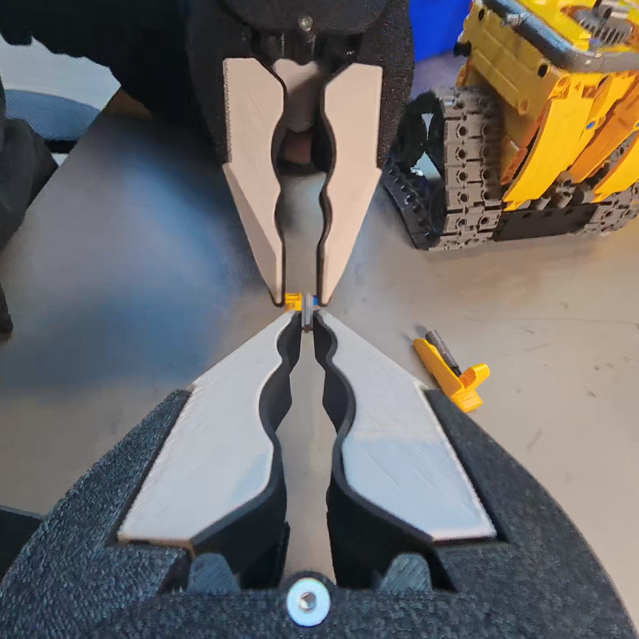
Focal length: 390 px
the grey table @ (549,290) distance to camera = 26.1 centimeters
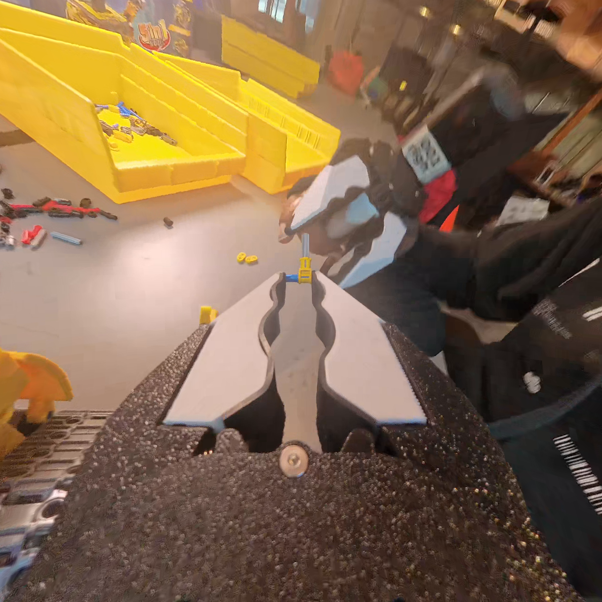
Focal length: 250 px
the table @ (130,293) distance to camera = 22.5 centimeters
